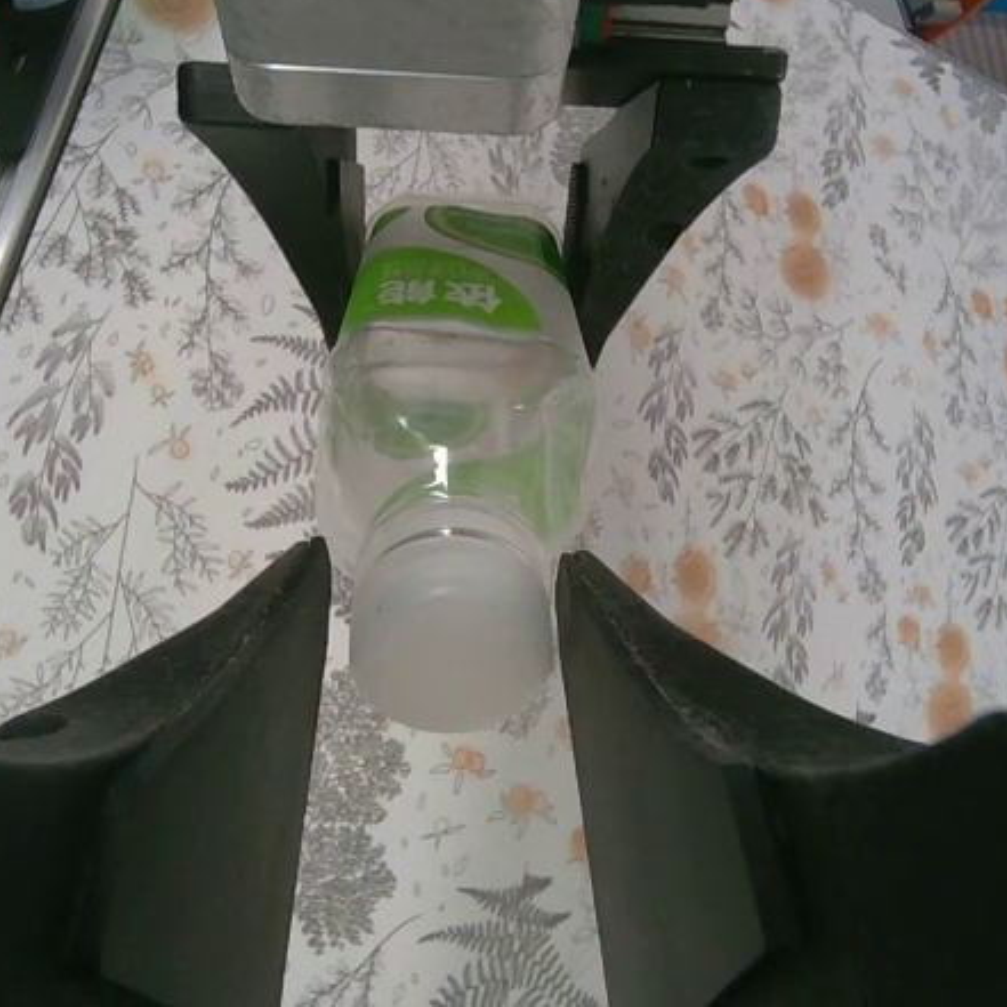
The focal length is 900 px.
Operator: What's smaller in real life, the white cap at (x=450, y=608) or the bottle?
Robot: The white cap.
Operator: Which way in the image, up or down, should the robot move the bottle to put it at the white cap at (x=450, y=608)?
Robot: Down.
